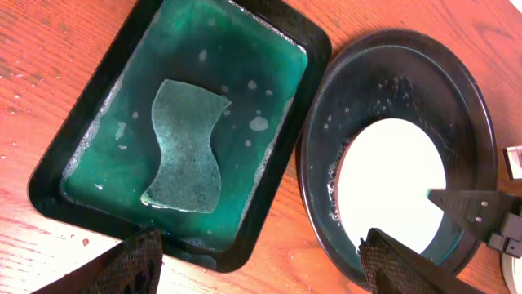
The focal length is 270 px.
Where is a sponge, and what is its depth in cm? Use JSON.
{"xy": [183, 189], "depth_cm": 26.3}
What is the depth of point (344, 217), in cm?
32.4
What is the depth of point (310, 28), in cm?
29.2
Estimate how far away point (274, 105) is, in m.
0.303
